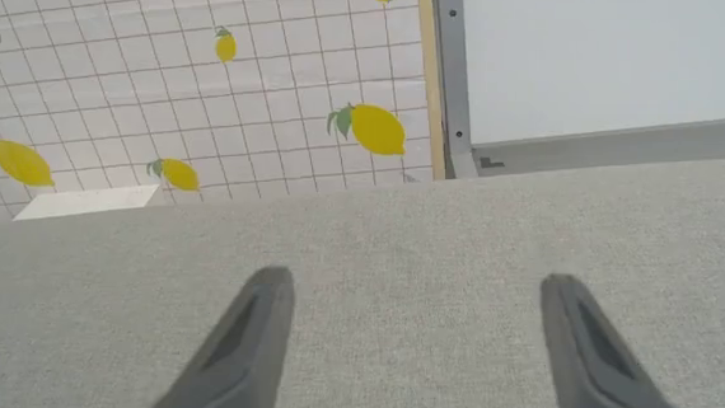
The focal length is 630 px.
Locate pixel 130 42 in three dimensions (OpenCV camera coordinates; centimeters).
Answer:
(-31.1, -21.6, 86.5)

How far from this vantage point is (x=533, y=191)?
0.432m

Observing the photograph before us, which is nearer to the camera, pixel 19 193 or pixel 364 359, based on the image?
pixel 364 359

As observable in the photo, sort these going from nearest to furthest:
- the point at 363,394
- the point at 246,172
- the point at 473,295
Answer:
the point at 363,394 → the point at 473,295 → the point at 246,172

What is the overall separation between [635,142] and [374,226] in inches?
32.12

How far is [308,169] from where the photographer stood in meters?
0.940

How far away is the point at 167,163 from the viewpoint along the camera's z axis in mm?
955

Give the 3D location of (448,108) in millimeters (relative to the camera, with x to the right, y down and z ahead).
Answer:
(138, -150, 996)

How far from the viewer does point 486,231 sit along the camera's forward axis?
393 mm

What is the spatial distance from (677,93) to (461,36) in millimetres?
373

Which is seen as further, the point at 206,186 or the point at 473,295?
the point at 206,186

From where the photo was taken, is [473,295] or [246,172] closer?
[473,295]

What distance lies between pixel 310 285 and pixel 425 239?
79 mm

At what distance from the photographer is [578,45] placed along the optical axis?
97.8 cm

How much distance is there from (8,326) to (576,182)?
37.2 cm

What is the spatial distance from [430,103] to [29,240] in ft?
1.840

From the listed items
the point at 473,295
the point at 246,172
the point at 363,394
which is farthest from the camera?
the point at 246,172

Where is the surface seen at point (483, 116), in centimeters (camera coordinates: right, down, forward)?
(20.6, -14.6, 105.0)

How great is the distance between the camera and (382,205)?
43.3 cm

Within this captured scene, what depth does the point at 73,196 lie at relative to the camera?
0.982 meters

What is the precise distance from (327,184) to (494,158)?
1.038ft

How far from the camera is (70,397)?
1.017ft

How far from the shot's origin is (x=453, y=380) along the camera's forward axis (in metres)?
0.291
